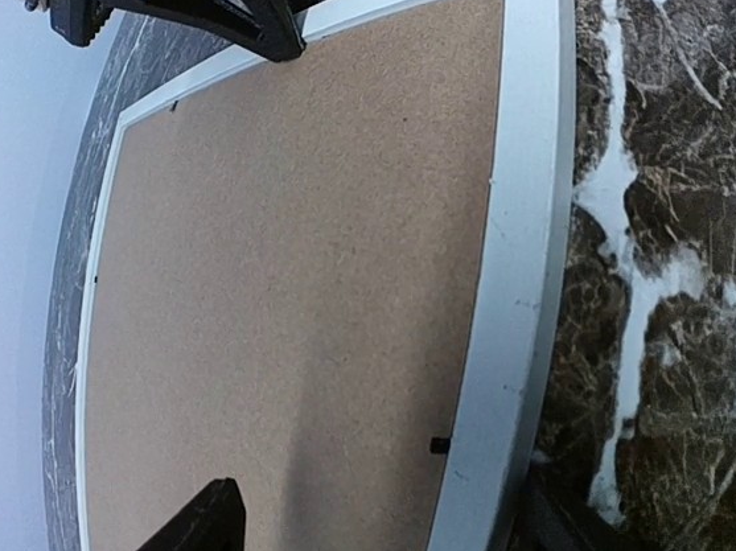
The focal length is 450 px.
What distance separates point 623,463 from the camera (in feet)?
0.27

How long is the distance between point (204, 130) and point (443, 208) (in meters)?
0.15

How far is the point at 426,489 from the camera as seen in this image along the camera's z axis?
4.14 inches

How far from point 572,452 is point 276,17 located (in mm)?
164

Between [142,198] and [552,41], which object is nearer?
[552,41]

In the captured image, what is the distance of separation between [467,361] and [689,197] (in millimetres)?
63

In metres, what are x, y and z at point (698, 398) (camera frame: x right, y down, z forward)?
(0.069, 0.026, 0.075)

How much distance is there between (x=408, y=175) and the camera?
123mm

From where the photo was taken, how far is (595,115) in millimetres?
96

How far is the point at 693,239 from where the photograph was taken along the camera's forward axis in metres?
0.08

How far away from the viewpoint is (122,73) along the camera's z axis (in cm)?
39.4

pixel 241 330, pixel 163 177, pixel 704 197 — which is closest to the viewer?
pixel 704 197

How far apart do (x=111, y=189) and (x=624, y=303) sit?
337 mm

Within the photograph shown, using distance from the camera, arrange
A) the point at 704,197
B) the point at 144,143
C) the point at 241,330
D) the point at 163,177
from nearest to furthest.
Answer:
the point at 704,197 → the point at 241,330 → the point at 163,177 → the point at 144,143

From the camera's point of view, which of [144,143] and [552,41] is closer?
[552,41]

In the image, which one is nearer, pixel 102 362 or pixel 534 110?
pixel 534 110

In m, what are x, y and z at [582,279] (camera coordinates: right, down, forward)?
(0.049, 0.001, 0.096)

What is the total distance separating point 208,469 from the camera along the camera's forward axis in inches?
6.71

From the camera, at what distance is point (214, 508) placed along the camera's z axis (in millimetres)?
78

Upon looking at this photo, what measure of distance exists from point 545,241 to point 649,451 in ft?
0.17

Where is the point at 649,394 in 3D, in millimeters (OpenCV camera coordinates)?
(60, 26, 82)

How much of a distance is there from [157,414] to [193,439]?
3.9 cm

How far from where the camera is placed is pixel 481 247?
0.345 feet
